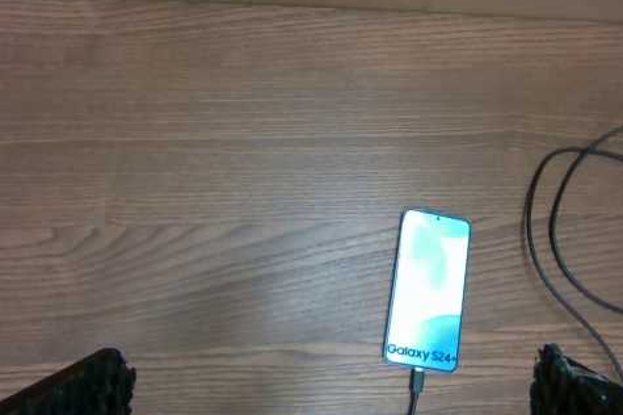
the phone major axis length ... 0.157m.
width of the phone in scene ... 0.076m.
distance from camera to the phone ... 0.446m.
